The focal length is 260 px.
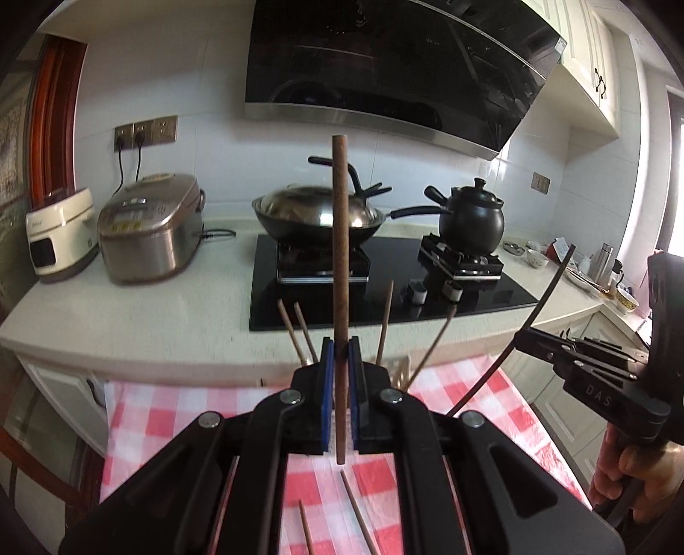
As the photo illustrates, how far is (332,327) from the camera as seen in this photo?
0.47 metres

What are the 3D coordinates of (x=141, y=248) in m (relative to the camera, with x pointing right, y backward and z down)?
(-0.421, -0.437, -0.070)

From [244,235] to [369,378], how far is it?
0.81 metres

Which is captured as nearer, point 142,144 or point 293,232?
point 293,232

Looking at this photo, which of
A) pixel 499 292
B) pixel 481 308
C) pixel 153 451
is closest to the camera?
pixel 153 451

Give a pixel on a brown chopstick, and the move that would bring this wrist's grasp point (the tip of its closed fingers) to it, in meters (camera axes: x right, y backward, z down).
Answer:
(341,265), offset (0.000, 0.020, -0.041)

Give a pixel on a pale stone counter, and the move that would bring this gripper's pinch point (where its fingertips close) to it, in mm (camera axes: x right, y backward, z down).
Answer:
(128, 308), offset (-449, -293, 22)

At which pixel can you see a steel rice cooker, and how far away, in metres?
[150,226], 0.430 metres

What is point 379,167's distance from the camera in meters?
0.87

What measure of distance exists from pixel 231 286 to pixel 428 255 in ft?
1.95

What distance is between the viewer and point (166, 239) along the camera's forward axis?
47.4 cm

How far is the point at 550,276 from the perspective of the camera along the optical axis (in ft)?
2.88

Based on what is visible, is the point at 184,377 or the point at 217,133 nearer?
the point at 184,377

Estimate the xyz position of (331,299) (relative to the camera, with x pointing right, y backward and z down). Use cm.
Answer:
(-1.9, -54.3, 3.8)

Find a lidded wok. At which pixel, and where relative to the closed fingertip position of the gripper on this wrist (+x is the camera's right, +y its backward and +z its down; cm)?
(316, 214), offset (-4.6, -36.9, -16.5)

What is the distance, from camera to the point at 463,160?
36.06 inches

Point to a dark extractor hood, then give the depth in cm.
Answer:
(385,64), 52.1 cm

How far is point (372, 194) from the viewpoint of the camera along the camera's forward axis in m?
0.60

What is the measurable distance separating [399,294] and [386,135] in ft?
1.92

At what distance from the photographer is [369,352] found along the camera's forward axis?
0.43m

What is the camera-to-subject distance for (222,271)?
0.60 m

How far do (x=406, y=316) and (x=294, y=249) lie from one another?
28.3 centimetres
